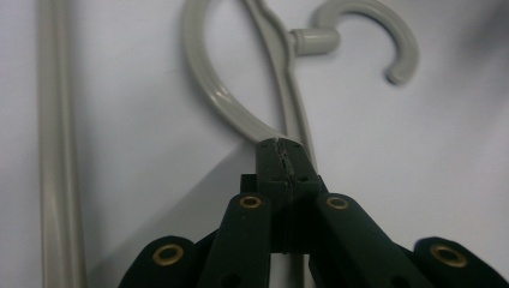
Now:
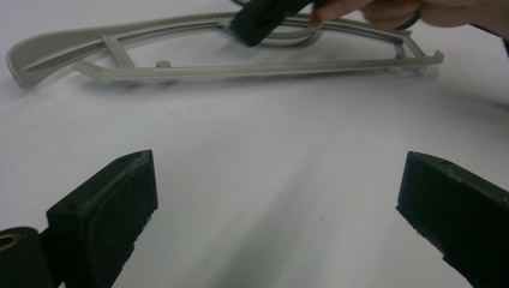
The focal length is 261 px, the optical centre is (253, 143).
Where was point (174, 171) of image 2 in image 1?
[163, 169]
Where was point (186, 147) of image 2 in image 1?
[184, 129]
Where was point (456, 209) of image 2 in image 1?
on the gripper
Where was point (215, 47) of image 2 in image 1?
out of view
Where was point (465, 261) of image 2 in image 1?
on the gripper
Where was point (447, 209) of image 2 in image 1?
on the gripper
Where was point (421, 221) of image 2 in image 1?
on the gripper
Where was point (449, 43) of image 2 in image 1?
out of view
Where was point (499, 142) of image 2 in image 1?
out of view
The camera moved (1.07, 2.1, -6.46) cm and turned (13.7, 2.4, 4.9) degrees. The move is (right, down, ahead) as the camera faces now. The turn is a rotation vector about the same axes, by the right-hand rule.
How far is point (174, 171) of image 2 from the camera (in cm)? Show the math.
Match in image 1: (163, 169)
Lens distortion: small
Without the rotation = (163, 169) rotated by (-13.7, -2.4, -4.9) degrees = (150, 245)
Disparity in y = 245 - 171 = 74 px
Pixels from centre = 245 - 143 = 102 px
Depth = (focal length * move down - pixels from centre * move ahead) / disparity = (261 * 2.1 - 102 * (-6.46)) / 74 = (548.1 - (-658.92)) / 74 = 1207.02 / 74 = 16.3 cm
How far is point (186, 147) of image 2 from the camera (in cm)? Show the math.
Match in image 1: (184, 129)
Lens distortion: small
Without the rotation = (184, 129) rotated by (-13.7, -2.4, -4.9) degrees = (172, 199)
Disparity in y = 199 - 147 = 52 px
Pixels from centre = 199 - 143 = 56 px
Depth = (focal length * move down - pixels from centre * move ahead) / disparity = (261 * 2.1 - 56 * (-6.46)) / 52 = (548.1 - (-361.76)) / 52 = 909.86 / 52 = 17.5 cm
